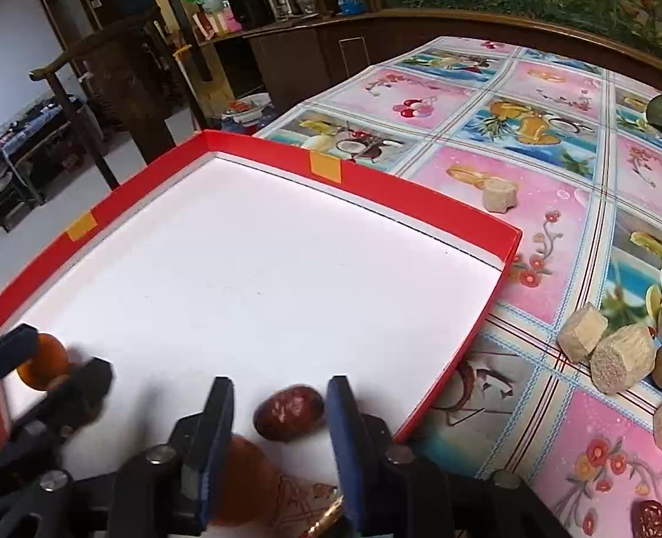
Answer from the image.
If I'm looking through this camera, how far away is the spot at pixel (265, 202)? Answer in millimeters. Somewhere near 236 millimeters.
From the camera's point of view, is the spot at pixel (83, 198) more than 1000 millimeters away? yes
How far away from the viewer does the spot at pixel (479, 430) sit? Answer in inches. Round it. Around 5 inches.
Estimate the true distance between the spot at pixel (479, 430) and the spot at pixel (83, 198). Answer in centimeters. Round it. roughly 308 centimeters
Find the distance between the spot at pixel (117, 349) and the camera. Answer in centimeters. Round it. I'd say 17 centimeters.
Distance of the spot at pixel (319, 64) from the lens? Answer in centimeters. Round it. It's about 131 centimeters away.
